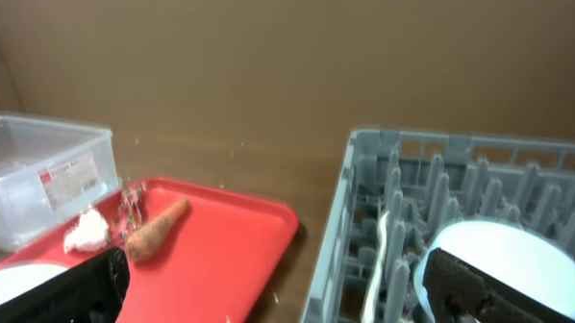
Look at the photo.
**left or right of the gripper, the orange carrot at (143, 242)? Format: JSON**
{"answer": "left"}

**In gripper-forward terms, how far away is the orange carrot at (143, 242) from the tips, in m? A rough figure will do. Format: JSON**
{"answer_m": 0.21}

